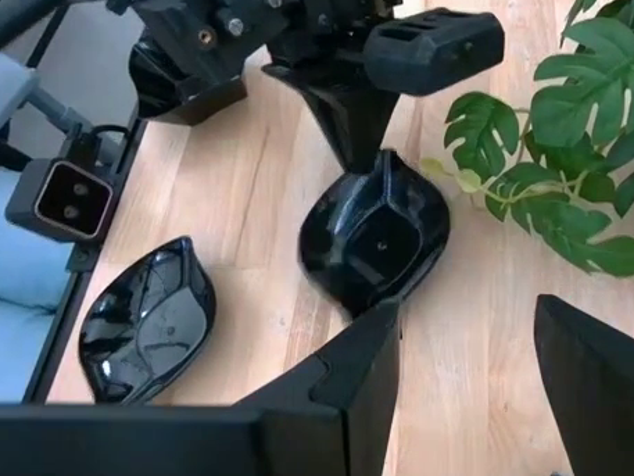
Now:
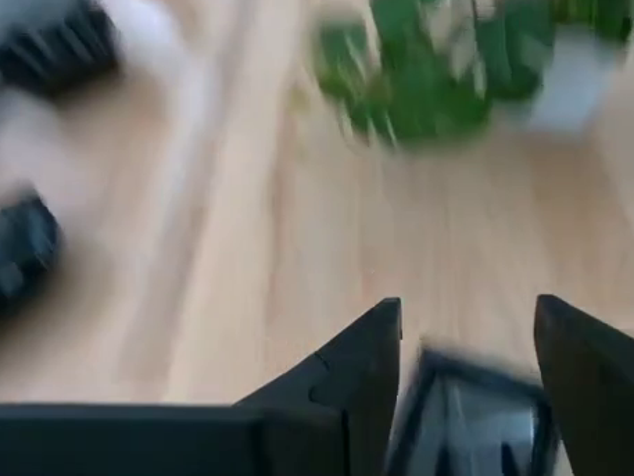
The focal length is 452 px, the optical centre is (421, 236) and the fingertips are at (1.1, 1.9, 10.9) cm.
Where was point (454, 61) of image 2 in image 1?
[616, 171]
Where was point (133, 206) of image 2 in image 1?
[269, 250]
